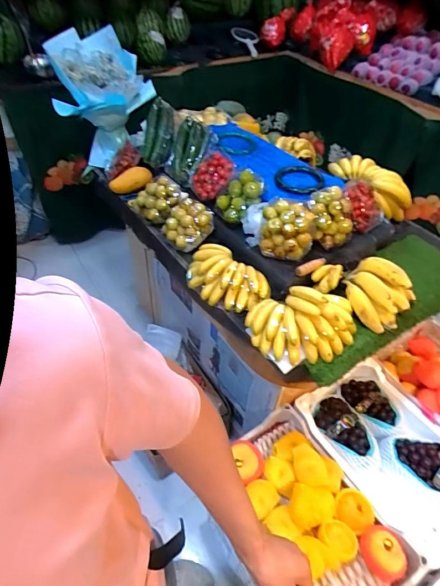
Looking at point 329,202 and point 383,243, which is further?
point 383,243

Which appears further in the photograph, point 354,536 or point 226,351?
point 226,351

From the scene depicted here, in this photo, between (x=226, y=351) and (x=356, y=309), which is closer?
(x=356, y=309)

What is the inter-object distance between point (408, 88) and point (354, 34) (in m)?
0.573

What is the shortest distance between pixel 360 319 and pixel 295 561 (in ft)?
1.902

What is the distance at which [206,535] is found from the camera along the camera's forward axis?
1.345m

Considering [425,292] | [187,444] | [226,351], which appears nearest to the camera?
[187,444]

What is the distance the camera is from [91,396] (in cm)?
21.3

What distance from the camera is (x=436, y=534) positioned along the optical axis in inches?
43.28

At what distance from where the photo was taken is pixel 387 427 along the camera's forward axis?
122.5cm

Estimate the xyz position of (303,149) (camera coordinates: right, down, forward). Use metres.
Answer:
(0.311, -0.533, 1.396)

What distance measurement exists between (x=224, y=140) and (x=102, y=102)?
17.53 inches

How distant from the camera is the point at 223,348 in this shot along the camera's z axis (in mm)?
1391

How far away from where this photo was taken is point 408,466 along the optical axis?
111.8cm

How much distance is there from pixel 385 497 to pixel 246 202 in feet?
3.313

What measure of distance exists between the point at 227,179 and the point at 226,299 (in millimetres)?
411

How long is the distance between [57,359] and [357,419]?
121.2cm

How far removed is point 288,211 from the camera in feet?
3.191

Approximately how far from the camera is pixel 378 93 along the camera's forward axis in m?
2.206

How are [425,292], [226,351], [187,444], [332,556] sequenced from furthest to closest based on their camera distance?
[226,351]
[425,292]
[332,556]
[187,444]

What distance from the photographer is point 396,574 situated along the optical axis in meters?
0.906

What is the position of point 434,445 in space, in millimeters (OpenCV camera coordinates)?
(651, 463, 1141)

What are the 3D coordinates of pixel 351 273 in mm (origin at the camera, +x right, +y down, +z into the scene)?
(352, -53, 1013)
